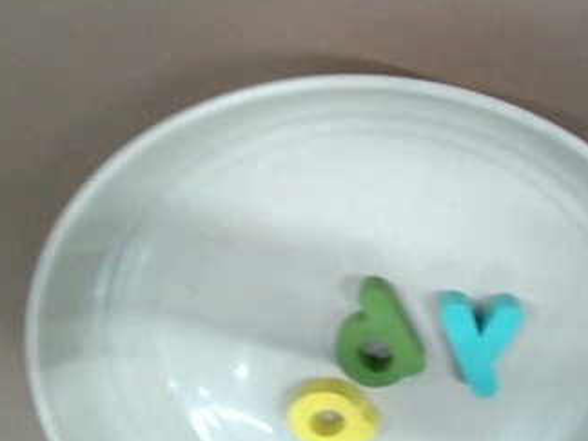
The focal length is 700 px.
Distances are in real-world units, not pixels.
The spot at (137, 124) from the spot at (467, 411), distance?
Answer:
5.3 inches
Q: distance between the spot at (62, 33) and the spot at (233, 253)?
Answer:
3.0 inches
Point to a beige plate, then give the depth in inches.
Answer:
(100, 264), 8.2 inches
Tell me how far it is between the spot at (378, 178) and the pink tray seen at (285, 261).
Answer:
not visible
